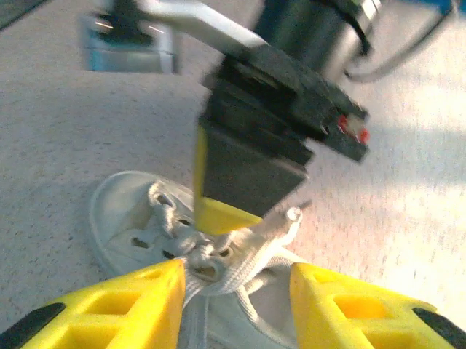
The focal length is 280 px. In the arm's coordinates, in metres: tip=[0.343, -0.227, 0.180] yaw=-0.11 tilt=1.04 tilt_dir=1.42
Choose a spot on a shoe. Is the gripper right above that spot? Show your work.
Shoe: at (237, 301)
Going straight down, the gripper lands at: (229, 310)
Error right in the image ≈ 0.004 m
Error up in the image ≈ 0.004 m
Image right, in the arm's axes = (cos(yaw), sin(yaw)) = (cos(-0.11), sin(-0.11)) = (0.994, -0.110)
Image up, in the arm's axes = (-sin(yaw), cos(yaw)) = (0.110, 0.994)
Move = error right × image right + error up × image up = 0.004 × (0.994, -0.110) + 0.004 × (0.110, 0.994) = (0.004, 0.004) m
Goal = tip + move = (0.343, -0.227) + (0.004, 0.004) = (0.347, -0.223) m
Length of the move = √(0.004² + 0.004²) = 0.006 m
Lined up (within 0.02 m)? 0.006 < 0.02, so yes
